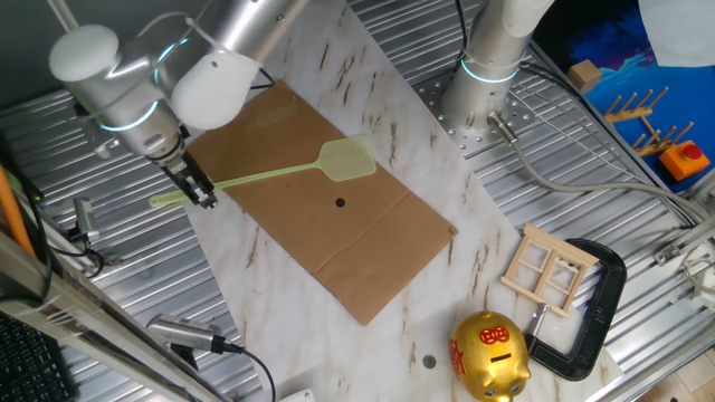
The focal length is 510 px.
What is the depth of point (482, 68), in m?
1.053
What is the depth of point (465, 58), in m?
1.075
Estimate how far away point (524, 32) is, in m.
0.970
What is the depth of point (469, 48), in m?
1.045
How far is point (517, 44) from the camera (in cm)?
99.2
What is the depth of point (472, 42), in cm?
103.0
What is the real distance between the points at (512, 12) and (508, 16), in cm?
1.2
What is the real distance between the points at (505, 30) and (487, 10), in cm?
5.0
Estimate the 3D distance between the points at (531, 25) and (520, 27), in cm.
2.8
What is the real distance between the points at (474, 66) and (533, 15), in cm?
16.4
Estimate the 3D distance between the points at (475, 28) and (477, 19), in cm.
1.7
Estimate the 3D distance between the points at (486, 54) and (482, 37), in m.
0.036
